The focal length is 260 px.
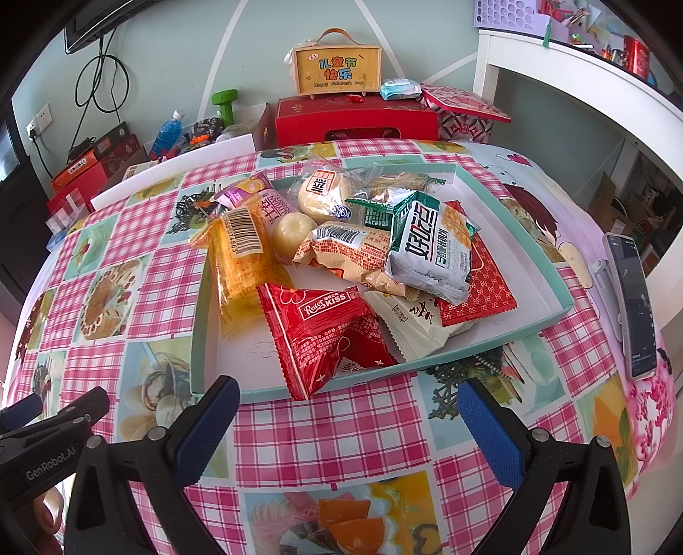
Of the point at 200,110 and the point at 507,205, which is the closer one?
the point at 507,205

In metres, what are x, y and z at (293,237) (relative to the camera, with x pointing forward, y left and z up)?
(0.197, 0.041, 0.049)

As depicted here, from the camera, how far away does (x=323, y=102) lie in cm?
46.1

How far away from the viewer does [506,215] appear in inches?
9.02

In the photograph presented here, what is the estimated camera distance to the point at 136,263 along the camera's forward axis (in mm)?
247

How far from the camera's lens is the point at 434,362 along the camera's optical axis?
156mm

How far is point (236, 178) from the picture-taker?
32.2cm

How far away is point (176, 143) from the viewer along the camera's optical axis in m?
0.494

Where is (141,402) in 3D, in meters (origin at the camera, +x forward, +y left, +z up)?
(0.156, 0.169, -0.084)

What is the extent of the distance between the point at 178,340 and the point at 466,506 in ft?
0.823

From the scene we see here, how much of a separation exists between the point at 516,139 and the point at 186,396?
3.672 ft

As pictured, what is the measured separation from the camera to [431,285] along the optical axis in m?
0.146

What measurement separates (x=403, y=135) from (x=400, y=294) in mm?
437

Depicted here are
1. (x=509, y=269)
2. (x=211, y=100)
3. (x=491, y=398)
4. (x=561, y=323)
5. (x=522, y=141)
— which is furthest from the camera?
(x=522, y=141)

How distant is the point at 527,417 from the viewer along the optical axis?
5.53 inches

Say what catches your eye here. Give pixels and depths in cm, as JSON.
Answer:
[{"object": "orange-yellow packet", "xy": [239, 260], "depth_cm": 17.1}, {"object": "green-and-white packet", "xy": [431, 252], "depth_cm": 14.4}, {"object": "red packet", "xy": [324, 325], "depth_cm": 13.5}, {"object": "worktop", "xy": [324, 431], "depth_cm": 15.1}, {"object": "tray", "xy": [551, 273], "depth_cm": 18.1}]

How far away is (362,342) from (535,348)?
0.144 meters

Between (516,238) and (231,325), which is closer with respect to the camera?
(231,325)
